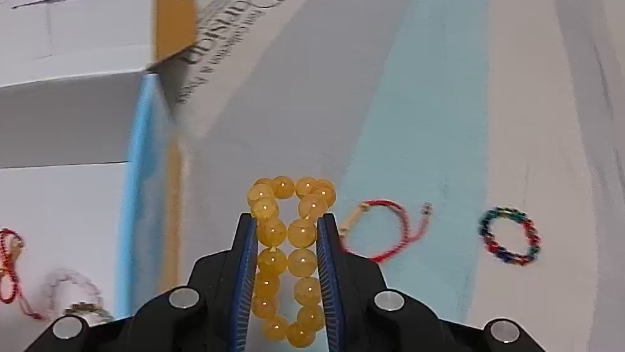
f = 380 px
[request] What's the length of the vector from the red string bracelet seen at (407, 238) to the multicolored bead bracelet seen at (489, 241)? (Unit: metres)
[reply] Close to 0.084 metres.
